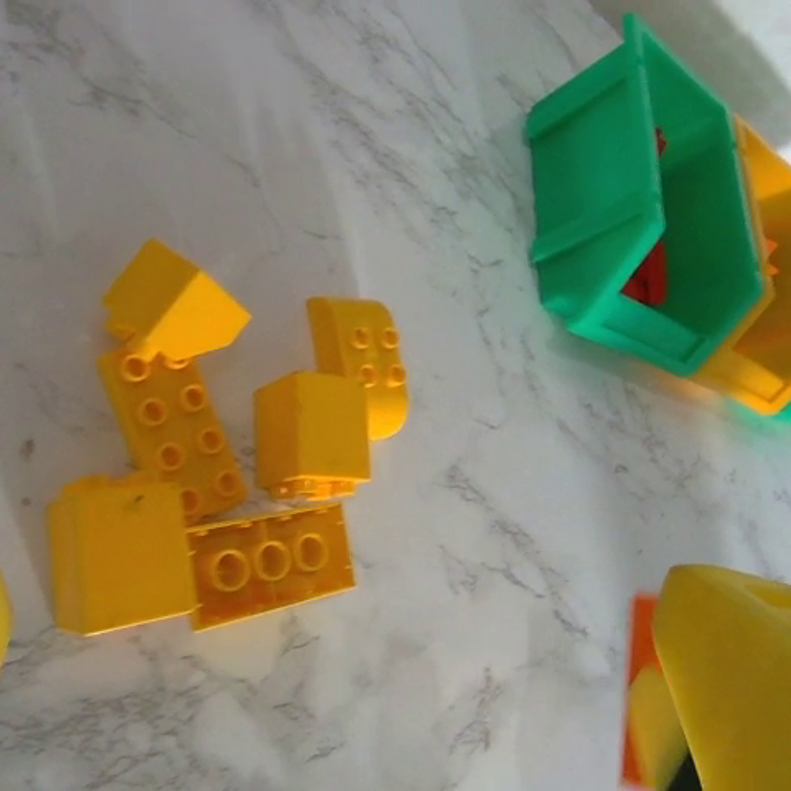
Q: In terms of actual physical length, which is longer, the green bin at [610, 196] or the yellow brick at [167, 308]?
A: the green bin
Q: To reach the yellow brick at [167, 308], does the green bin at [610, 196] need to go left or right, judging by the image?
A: left
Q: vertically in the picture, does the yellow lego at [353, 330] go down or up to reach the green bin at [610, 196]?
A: up
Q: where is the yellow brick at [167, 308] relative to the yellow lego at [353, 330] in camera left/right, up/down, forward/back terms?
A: left: 61 millimetres / up: 1 millimetre / back: 60 millimetres
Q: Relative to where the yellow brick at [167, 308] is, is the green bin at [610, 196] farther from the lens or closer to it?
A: farther
